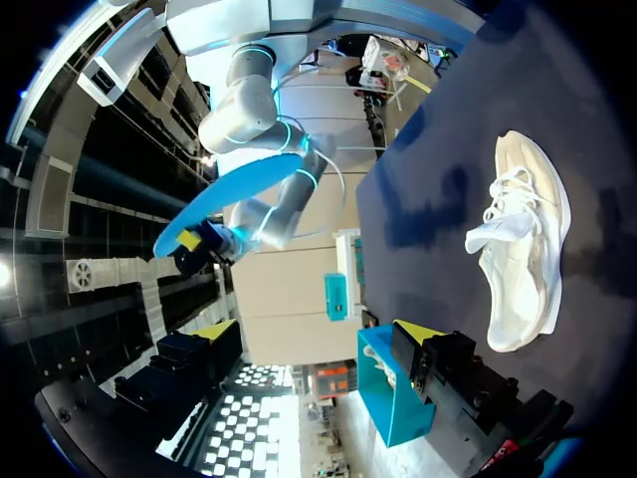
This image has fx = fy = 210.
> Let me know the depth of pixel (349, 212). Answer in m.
approximately 2.286 meters
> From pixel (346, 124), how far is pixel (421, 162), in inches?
approximately 86.4 inches
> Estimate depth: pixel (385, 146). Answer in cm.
approximately 220.8 centimeters
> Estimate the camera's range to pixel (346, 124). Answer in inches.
approximately 89.5 inches
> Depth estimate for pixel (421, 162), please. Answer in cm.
approximately 47.1 centimeters
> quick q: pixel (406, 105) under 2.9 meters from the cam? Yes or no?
yes
